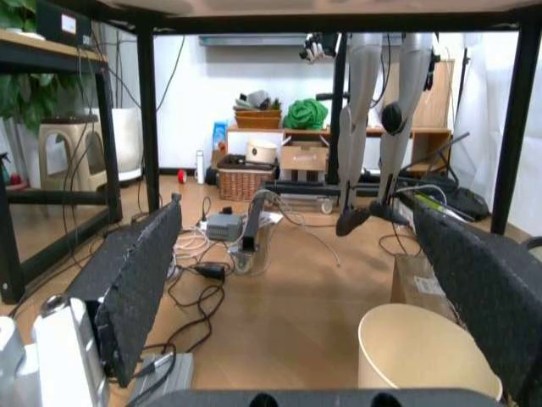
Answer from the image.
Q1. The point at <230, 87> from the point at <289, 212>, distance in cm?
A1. 115

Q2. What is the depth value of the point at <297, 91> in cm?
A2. 244

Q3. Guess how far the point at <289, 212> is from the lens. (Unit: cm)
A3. 184

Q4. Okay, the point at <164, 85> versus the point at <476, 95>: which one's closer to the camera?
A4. point at <476, 95>

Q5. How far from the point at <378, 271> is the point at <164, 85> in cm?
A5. 220

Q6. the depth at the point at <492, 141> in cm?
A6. 168

